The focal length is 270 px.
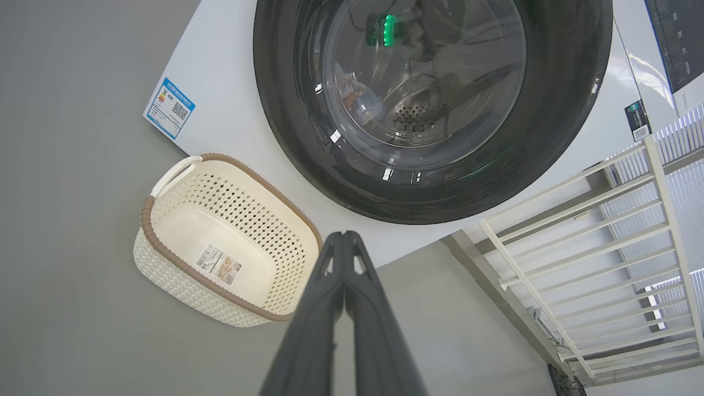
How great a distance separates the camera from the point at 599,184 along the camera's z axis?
128.7 cm

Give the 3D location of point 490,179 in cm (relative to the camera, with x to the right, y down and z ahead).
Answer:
(22.3, -2.0, 42.1)

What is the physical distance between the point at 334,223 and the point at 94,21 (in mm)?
705

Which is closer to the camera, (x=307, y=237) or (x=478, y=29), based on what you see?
(x=478, y=29)

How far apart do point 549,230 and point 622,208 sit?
0.336 meters

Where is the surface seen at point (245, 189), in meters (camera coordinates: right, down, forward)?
(-0.207, -0.005, 0.529)

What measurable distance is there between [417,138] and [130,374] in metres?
0.543

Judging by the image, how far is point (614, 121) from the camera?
0.364 metres

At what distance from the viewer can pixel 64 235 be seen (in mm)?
365

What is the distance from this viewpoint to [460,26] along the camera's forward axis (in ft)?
1.200

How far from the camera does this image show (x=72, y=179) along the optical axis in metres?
0.405

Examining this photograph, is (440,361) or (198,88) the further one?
(440,361)

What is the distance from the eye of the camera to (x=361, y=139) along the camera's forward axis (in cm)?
48.4

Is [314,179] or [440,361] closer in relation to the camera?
[314,179]

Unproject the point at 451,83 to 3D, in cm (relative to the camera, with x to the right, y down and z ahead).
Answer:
(15.6, -16.6, 40.8)

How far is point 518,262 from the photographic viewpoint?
1622mm

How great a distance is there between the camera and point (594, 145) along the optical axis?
39.1 centimetres

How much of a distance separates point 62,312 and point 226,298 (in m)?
0.209

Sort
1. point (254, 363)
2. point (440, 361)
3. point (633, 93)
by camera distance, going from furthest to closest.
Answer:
1. point (440, 361)
2. point (254, 363)
3. point (633, 93)

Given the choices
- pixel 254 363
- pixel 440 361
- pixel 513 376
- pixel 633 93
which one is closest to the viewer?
pixel 633 93

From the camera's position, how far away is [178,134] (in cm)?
53.4

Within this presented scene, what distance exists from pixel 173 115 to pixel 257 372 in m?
0.499

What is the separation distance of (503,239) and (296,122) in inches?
61.34
